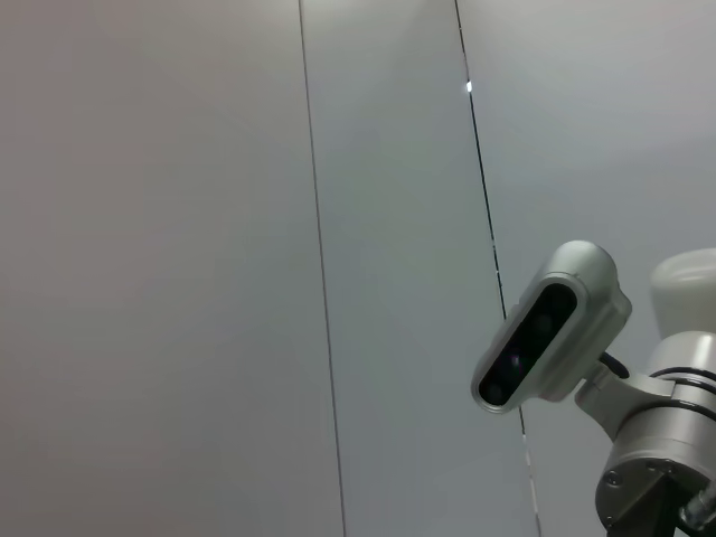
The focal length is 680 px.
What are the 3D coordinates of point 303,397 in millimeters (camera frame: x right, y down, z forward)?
(-44, 120, 646)

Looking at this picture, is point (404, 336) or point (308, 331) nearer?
point (308, 331)

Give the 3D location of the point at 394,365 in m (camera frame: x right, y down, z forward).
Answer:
(0.049, 0.106, 0.769)

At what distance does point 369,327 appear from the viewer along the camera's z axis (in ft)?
2.468

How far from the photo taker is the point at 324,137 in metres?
0.782

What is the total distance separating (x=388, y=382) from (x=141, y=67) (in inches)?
15.97

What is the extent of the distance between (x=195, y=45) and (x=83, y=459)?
15.53 inches

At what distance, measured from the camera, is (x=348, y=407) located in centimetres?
69.3

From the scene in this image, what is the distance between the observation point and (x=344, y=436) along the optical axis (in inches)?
26.61

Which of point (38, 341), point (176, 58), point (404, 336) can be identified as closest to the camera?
point (38, 341)

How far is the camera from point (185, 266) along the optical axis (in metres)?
0.578

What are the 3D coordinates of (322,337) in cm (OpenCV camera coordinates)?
(-2.8, 6.7, 69.1)

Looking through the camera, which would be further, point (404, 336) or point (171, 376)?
point (404, 336)

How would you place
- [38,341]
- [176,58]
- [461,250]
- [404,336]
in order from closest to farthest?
[38,341] → [176,58] → [404,336] → [461,250]

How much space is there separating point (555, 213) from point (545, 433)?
0.305m

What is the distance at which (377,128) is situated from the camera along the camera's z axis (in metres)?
0.867

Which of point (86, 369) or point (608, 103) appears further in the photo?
point (608, 103)

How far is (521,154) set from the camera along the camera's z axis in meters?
0.999

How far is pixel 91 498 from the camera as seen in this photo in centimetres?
46.6

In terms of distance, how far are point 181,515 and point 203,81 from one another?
390 mm

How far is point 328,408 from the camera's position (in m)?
0.669

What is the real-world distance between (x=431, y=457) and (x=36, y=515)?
1.485 ft

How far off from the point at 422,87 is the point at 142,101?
1.619 feet
